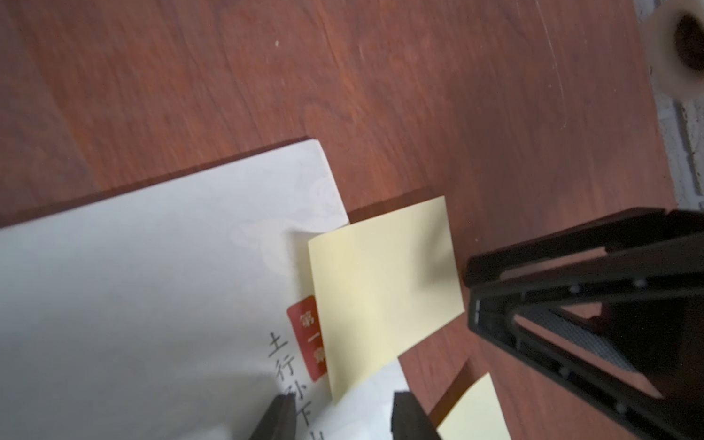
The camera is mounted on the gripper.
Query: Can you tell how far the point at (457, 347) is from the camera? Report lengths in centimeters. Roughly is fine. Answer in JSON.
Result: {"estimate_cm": 15}
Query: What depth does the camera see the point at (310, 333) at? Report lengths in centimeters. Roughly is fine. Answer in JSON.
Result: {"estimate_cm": 11}
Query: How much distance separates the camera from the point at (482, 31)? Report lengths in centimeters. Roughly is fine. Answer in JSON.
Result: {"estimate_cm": 18}
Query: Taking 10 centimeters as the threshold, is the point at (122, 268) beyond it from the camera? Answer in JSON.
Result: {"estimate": false}
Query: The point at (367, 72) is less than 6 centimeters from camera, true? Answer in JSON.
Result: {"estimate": false}
